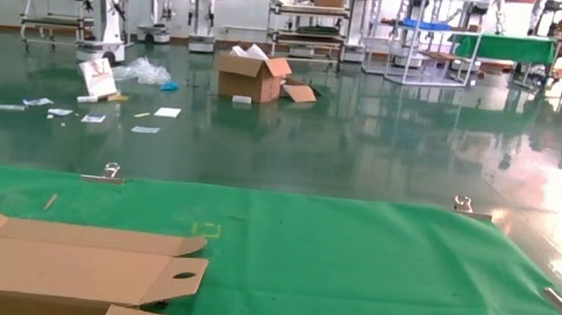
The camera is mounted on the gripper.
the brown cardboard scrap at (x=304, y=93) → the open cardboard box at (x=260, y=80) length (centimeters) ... 54
